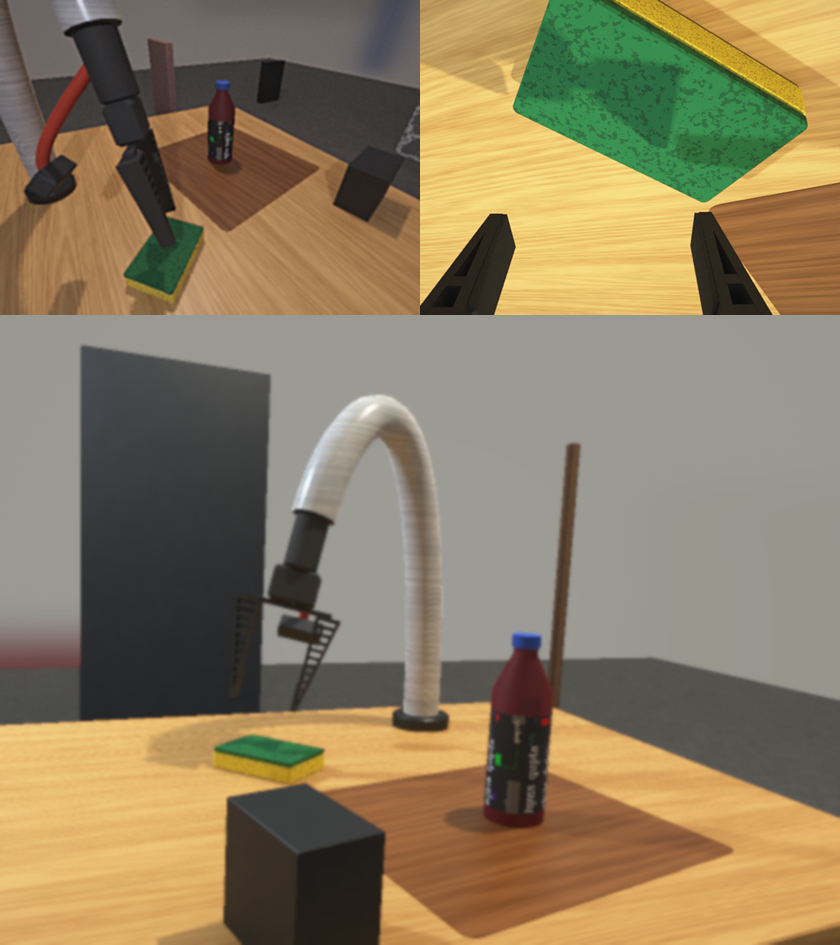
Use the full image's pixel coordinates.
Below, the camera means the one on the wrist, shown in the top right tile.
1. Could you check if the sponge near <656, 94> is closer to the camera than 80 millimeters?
no
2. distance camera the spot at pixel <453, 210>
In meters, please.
0.321 meters
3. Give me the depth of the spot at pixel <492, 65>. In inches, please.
7.5 inches
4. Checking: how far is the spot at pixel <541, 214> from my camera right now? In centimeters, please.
29.7 centimeters
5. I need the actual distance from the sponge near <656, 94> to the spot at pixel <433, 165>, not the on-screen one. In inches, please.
7.9 inches
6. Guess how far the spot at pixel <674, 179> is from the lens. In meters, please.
0.191 meters
